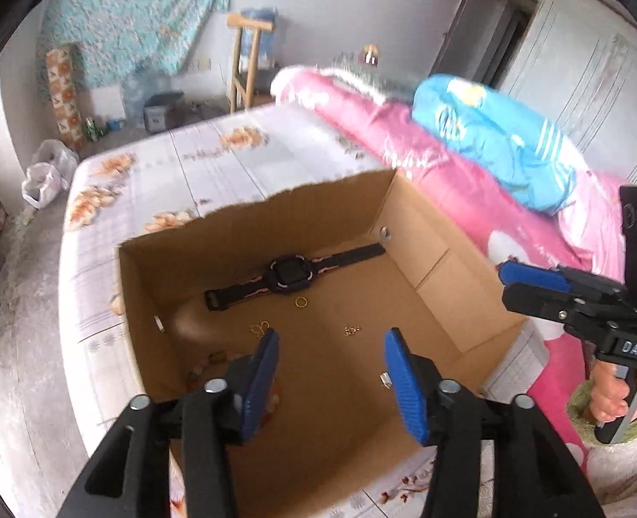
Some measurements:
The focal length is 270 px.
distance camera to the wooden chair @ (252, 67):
71 centimetres
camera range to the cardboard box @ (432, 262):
28 centimetres
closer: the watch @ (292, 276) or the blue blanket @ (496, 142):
the watch
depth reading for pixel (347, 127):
55 centimetres
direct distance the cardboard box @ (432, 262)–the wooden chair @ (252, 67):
87 centimetres
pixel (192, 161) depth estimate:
41 centimetres
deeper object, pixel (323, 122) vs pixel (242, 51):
pixel (242, 51)
